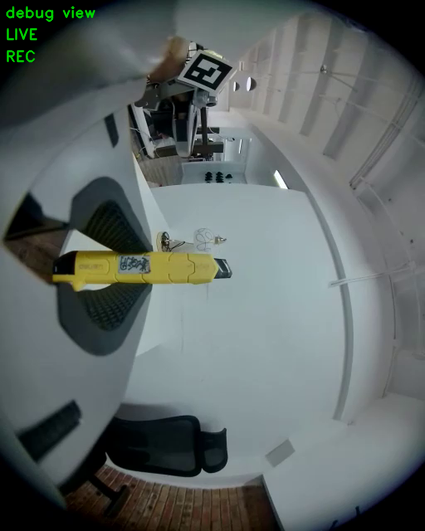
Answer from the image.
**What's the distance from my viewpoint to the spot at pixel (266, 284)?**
It's 785 millimeters away.

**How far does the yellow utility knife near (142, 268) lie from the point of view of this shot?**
The camera is 98 millimeters from the yellow utility knife near (142, 268).

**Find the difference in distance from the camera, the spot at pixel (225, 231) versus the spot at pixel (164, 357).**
By about 289 millimeters.

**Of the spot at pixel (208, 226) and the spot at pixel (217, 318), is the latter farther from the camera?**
No

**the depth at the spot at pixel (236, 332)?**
686 millimeters or so.

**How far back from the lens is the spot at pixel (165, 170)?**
2553 millimeters.

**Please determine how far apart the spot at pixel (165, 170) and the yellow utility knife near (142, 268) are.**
Somewhere around 3619 millimeters.

